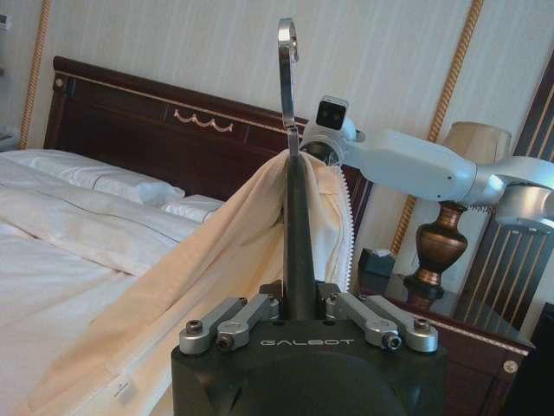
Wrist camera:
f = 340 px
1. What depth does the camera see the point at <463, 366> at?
approximately 1.23 metres
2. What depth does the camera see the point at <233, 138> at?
approximately 1.82 metres
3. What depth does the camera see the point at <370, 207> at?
approximately 1.74 metres
